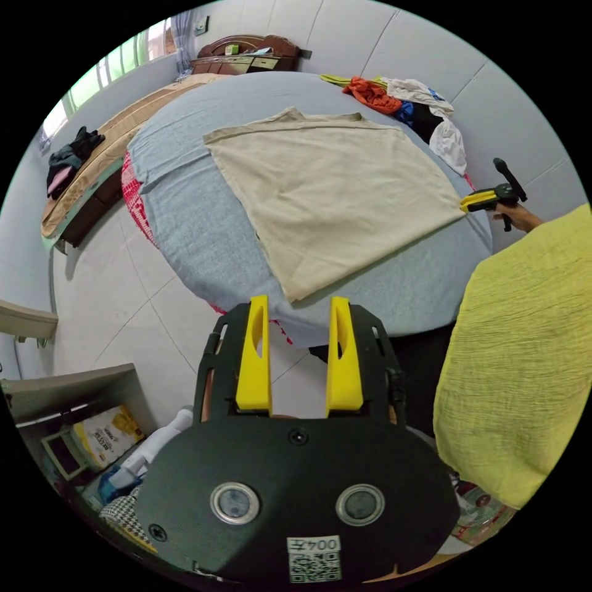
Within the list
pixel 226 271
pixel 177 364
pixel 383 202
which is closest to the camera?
pixel 226 271

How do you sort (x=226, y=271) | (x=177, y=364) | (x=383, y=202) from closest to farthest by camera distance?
(x=226, y=271)
(x=383, y=202)
(x=177, y=364)

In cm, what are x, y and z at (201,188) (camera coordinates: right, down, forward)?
(-15.1, -17.6, 21.1)

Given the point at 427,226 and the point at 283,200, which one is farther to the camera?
the point at 427,226

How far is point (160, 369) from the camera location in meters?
0.854

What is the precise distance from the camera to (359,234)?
9.03 inches

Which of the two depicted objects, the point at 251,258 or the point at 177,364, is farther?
the point at 177,364

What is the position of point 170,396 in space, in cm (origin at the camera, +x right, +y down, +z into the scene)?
(-83.8, 61.8, 84.9)

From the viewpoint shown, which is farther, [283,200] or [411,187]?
[411,187]

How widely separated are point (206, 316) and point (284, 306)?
2.979ft

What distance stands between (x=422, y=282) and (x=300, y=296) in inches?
8.55

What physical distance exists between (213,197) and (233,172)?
5.0cm

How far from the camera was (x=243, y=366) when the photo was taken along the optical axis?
0.074m

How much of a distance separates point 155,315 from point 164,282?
0.724 ft

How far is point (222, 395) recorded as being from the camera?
0.204ft

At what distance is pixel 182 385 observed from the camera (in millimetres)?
878

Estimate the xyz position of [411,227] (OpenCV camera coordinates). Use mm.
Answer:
(201, -132, 256)

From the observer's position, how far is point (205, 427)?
0.147 ft

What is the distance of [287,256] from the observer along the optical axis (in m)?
0.198

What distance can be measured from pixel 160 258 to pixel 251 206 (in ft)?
3.641

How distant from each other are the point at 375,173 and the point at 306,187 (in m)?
0.165

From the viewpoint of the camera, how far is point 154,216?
191mm

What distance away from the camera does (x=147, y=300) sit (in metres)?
0.869
